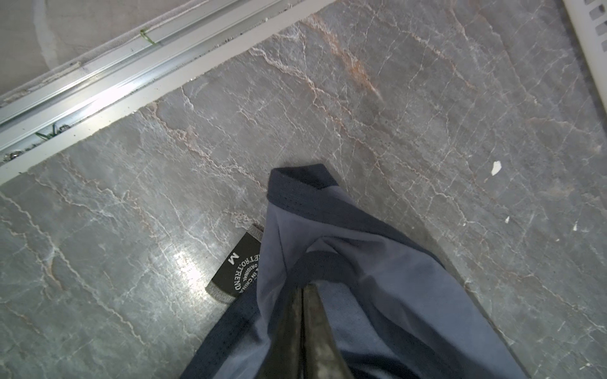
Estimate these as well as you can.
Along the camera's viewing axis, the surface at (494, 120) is 5.9 in out.
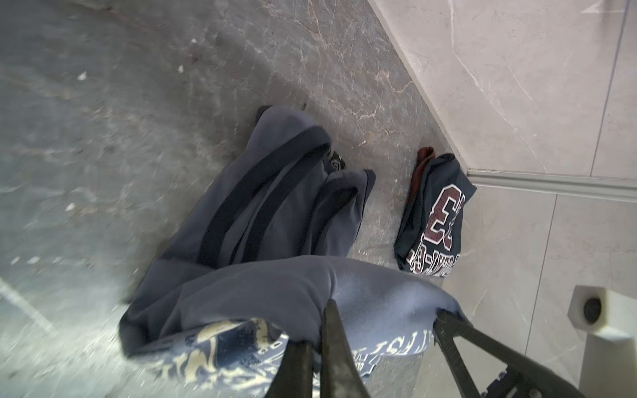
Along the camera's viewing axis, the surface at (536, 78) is 14.1 in out.
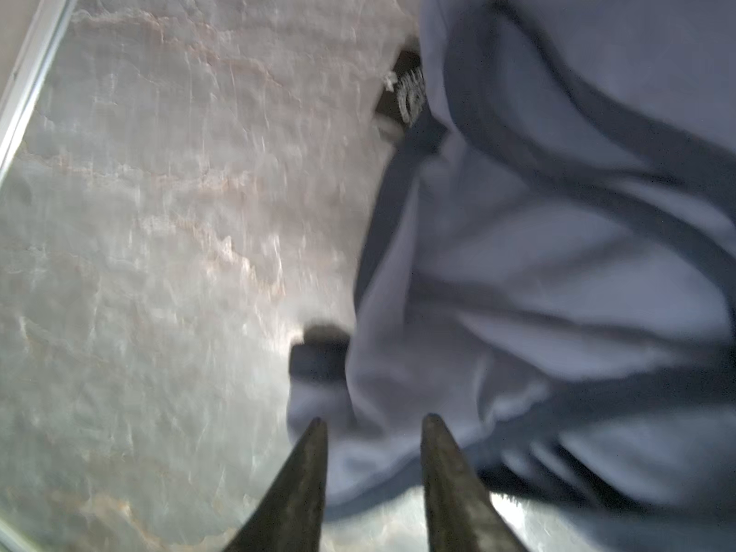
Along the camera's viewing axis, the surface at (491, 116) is 5.1 in out.
